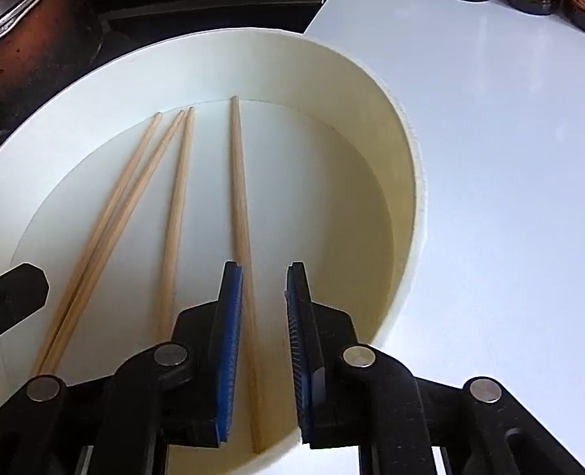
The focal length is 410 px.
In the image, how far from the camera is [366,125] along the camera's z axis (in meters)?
0.21

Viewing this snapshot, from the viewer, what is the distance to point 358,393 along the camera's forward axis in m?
0.08

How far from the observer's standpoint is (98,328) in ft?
0.69

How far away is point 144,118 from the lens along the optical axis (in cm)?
30.3

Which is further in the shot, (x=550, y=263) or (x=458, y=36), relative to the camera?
(x=458, y=36)

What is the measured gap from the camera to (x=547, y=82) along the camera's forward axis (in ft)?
0.90

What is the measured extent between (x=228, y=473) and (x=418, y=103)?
0.28m

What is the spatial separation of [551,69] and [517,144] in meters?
0.11

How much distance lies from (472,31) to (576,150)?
6.64 inches

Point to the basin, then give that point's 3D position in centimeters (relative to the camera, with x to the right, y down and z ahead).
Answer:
(413,196), at (4.7, -1.5, 15.3)

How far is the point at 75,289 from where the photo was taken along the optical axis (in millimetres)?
223

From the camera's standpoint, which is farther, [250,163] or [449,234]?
[250,163]

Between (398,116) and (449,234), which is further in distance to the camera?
(449,234)

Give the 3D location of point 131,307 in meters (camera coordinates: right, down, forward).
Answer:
(-0.088, 0.041, 0.213)

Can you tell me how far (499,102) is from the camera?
27.3cm

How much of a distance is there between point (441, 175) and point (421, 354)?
0.387 feet

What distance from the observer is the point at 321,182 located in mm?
234

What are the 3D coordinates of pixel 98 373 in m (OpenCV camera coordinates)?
(-0.101, 0.076, 0.193)
